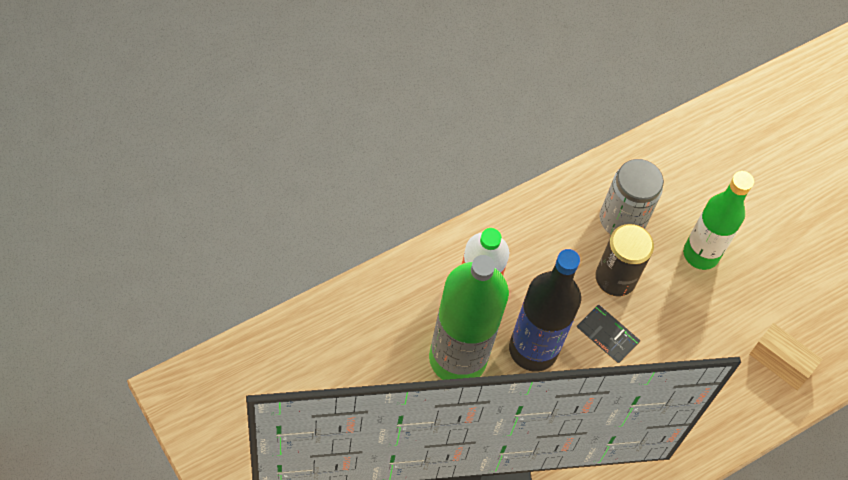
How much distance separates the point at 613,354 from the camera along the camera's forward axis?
213.4 cm

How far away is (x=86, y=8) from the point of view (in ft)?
10.86

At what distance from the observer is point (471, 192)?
317.1cm

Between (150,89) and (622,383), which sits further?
(150,89)

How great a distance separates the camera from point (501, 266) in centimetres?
206.1

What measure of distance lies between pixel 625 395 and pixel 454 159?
1566mm

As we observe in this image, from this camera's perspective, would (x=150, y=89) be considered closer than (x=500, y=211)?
No

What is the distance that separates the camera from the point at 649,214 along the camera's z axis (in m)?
2.17

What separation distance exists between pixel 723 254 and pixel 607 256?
0.692 feet

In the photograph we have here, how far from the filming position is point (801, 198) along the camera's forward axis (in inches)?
90.15

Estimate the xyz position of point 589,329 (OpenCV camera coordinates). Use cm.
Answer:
(25.2, 13.6, 215.0)

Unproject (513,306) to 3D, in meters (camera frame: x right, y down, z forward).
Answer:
(0.137, 0.101, 2.158)

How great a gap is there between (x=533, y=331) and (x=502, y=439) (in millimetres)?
248

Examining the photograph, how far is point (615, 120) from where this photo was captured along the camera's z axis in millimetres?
3292

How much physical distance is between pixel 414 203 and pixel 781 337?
1193 millimetres

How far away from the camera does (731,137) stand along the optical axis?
233.3cm

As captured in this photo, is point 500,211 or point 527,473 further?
point 500,211

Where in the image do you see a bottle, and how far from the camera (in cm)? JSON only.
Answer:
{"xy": [718, 224], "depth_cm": 209.1}
